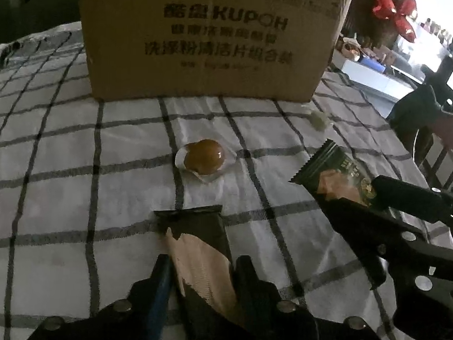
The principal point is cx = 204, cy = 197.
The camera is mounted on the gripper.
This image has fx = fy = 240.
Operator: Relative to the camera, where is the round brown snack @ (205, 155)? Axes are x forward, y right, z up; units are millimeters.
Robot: (162, 1, 32)
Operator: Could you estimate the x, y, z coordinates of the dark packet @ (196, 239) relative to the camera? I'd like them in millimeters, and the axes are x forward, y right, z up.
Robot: (128, -4, -21)
